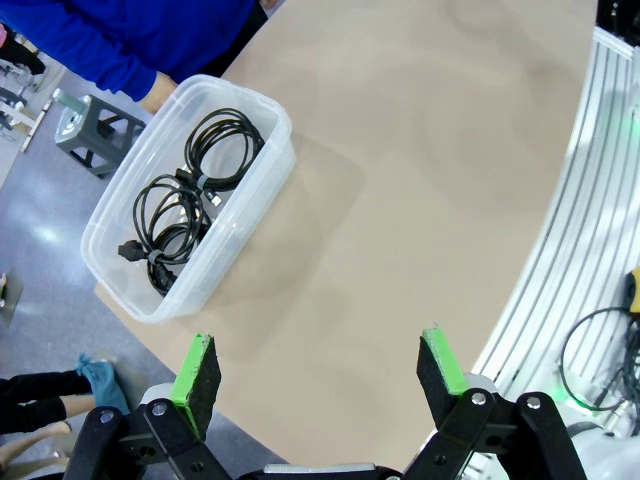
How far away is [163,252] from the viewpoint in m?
0.50

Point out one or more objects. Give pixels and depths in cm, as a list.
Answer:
- bin [254, 204]: 48.0 cm

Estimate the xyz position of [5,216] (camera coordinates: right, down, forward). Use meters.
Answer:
(-2.539, -0.244, 2.134)

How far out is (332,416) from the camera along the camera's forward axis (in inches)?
17.48

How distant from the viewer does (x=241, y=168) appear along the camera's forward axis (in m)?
0.51

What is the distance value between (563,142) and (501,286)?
0.25m

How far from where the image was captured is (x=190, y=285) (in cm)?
43.1

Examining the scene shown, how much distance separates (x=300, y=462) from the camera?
0.44 metres

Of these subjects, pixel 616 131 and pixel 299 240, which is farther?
pixel 616 131

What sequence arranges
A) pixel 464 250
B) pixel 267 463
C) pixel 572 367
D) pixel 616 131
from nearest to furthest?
pixel 464 250 < pixel 572 367 < pixel 616 131 < pixel 267 463

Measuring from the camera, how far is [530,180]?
0.45 m

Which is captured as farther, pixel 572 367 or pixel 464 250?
pixel 572 367

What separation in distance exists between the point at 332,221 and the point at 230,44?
0.59 meters

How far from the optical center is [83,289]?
5.673ft

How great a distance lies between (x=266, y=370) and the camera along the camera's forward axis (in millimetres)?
479

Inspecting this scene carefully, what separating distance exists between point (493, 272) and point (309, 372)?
0.28 meters

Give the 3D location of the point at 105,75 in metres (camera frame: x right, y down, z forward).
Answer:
(-0.437, -0.350, 0.593)

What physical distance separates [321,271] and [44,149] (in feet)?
9.13
